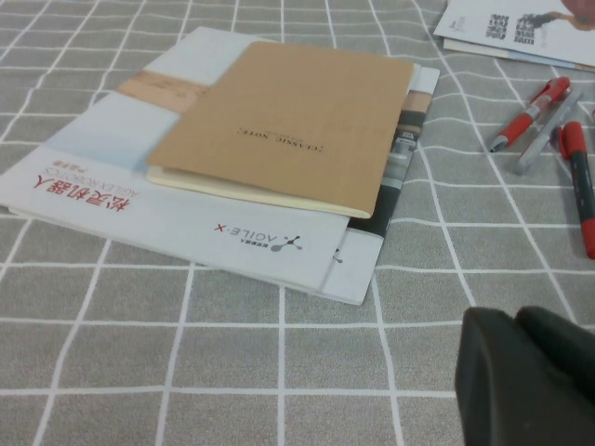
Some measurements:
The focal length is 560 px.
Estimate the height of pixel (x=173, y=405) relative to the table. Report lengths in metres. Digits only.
0.00
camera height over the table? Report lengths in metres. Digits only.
0.22
